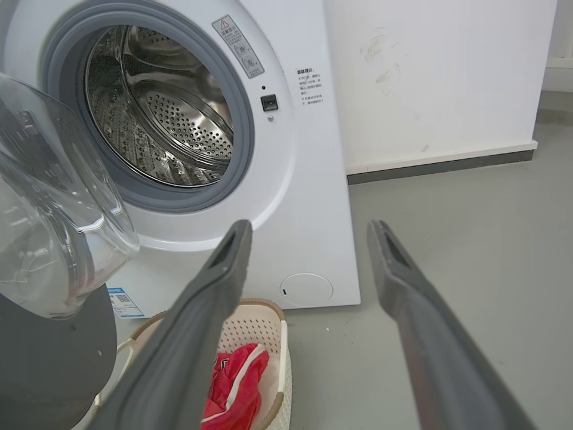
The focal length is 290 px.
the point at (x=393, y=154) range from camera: 105.8 cm
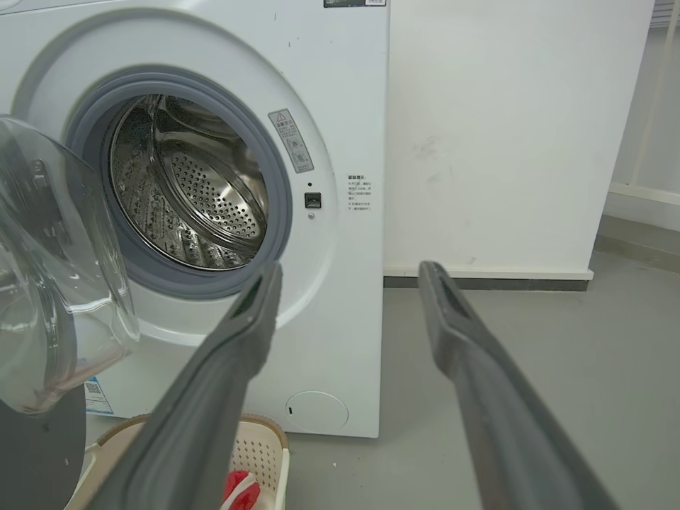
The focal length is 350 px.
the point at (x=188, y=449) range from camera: 6.1 cm
